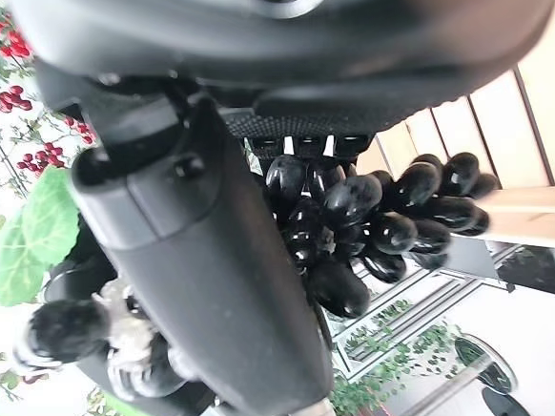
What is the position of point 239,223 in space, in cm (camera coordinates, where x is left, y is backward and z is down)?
(0.9, -6.3, 0.3)

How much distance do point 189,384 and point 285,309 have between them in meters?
0.110

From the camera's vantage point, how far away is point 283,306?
75mm

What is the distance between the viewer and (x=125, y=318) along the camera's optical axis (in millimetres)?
128

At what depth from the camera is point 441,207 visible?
0.129m

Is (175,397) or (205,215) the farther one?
(175,397)

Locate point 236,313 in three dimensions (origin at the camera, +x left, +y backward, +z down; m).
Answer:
(0.010, -0.068, 0.026)

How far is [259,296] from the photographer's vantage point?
6.9 centimetres

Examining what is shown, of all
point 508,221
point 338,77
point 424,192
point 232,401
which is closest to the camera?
point 338,77

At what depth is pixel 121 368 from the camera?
0.388 feet

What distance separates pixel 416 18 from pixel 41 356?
6.23 inches

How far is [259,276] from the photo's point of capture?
0.069 m

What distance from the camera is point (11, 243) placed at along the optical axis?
15.6 centimetres

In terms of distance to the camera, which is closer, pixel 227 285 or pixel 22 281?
pixel 227 285

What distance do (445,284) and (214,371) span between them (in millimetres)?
1215

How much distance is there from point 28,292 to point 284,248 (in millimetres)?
163

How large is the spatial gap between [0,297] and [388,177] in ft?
0.692

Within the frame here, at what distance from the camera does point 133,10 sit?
1.63 inches

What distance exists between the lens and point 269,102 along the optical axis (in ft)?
0.204

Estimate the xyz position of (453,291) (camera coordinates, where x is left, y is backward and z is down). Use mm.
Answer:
(-636, -1044, 304)

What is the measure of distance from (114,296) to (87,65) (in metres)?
0.114

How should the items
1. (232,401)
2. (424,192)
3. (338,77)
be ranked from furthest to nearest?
(424,192) → (232,401) → (338,77)

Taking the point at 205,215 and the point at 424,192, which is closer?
the point at 205,215
